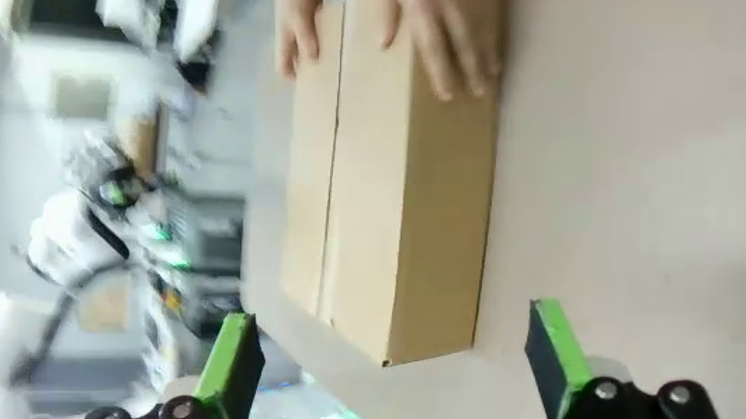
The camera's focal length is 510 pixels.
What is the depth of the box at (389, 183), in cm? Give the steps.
Physical size: about 28.9 cm
Endpoints: (376, 360), (401, 32)
Size in the image = sqrt((401 - 376)^2 + (360 - 32)^2) = 329 px
Depth = focal length * physical size / size in the image = 510 * 28.9 / 329 = 44.8 cm
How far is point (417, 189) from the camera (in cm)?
42.1
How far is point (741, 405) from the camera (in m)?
0.246
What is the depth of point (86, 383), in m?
3.759
